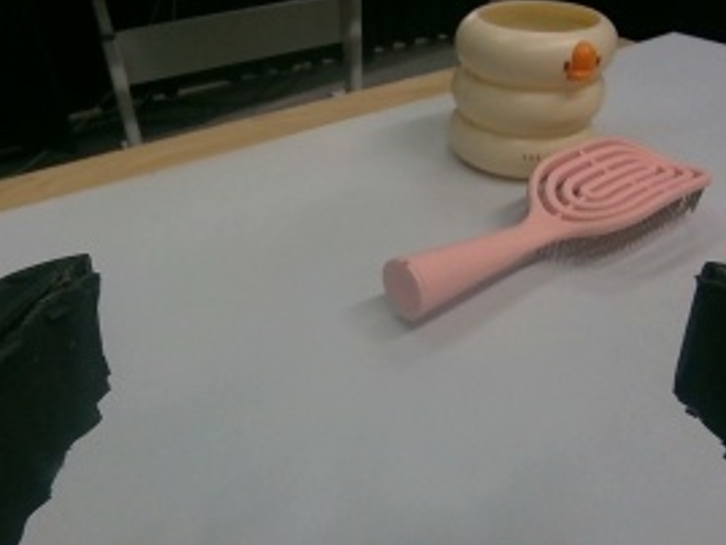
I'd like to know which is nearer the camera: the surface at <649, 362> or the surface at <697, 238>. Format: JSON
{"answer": "surface at <649, 362>"}

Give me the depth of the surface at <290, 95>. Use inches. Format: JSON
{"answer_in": 83.1}

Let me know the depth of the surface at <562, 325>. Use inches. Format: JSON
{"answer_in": 11.7}

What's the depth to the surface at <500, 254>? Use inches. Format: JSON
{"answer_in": 11.9}

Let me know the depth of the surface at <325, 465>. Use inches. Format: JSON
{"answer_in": 9.3}

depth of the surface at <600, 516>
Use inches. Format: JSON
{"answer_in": 8.6}

